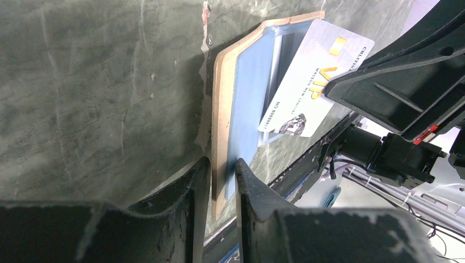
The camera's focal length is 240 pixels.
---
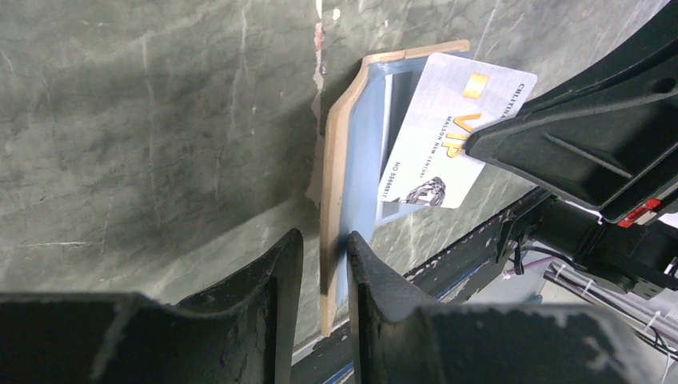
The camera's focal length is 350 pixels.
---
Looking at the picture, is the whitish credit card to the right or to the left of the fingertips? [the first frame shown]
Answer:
right
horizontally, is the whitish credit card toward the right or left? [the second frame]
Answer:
right
